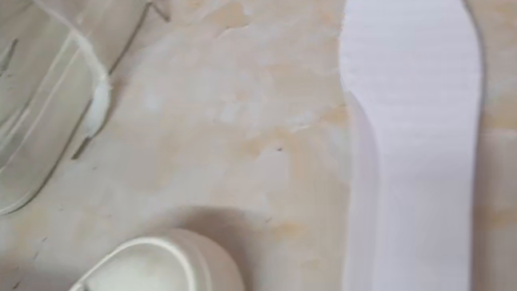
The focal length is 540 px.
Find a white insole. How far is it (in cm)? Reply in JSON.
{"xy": [408, 50], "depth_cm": 32.4}
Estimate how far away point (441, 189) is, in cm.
28.0
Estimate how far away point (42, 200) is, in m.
0.383
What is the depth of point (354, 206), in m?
0.297
